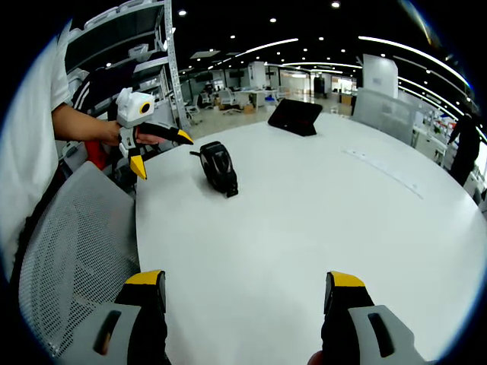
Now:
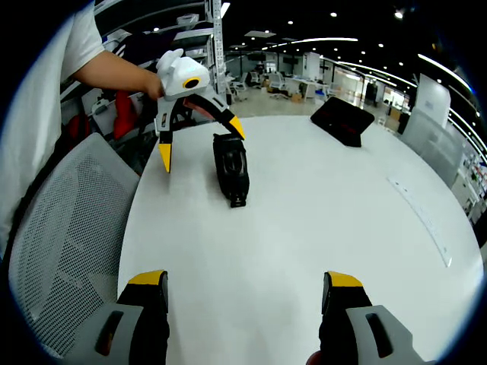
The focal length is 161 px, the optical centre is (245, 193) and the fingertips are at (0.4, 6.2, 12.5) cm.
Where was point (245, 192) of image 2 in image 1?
[235, 183]
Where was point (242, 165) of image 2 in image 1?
[229, 163]
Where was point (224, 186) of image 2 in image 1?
[217, 183]
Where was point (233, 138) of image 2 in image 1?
[214, 144]
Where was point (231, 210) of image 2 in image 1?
[228, 199]
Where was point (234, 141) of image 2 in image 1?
[218, 146]
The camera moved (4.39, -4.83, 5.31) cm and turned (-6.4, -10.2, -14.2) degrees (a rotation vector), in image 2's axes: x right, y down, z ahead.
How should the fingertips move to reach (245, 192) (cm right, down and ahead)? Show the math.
Same point in image 1: (235, 183)
Lens distortion: small
Corrected for the turn = (235, 183) rotated by (6.4, 10.2, 14.2) degrees = (269, 166)
Shift in y = 166 − 192 = -26 px
Pixels from centre = 166 − 193 = -27 px
Depth = (focal length × move down − pixels from centre × move ahead) ÷ shift = (161 × (-4.83) − (-27) × 5.31) ÷ (-26) = (-777.63 − (-143.37)) ÷ (-26) = -634.26 ÷ (-26) = 24.4 cm
Right of the camera = (x − centre x) × depth ÷ focal length = (245 − 245) × 24.4 ÷ 161 = 0.0 cm
Down from the camera = (y − centre y) × depth ÷ focal length = (192 − 193) × 24.4 ÷ 161 = -0.2 cm
Offset = (right, down, depth) − fingertips = (0.0, -0.2, 24.4) − (0.4, 6.2, 12.5) = (-0.4, -6.4, 11.9) cm
Would closing now pinch that exact spot? no
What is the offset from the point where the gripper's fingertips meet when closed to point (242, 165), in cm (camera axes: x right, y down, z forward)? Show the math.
Same point in image 1: (229, 163)
Lens distortion: small
Corrected for the turn = (229, 163) rotated by (6.4, 10.2, 14.2) degrees = (268, 144)
Shift in x = 268 − 242 = 26 px
Pixels from centre = 268 − 245 = 23 px
Depth = (focal length × move right − pixels from centre × move ahead) ÷ shift = (161 × 4.39 − 23 × 5.31) ÷ 26 = (706.79 − 122.13) ÷ 26 = 584.66 ÷ 26 = 22.5 cm
Right of the camera = (x − centre x) × depth ÷ focal length = (242 − 245) × 22.5 ÷ 161 = -0.4 cm
Down from the camera = (y − centre y) × depth ÷ focal length = (165 − 193) × 22.5 ÷ 161 = -3.9 cm
Offset = (right, down, depth) − fingertips = (-0.4, -3.9, 22.5) − (0.4, 6.2, 12.5) = (-0.8, -10.1, 10.0) cm
Would closing now pinch that exact spot? no
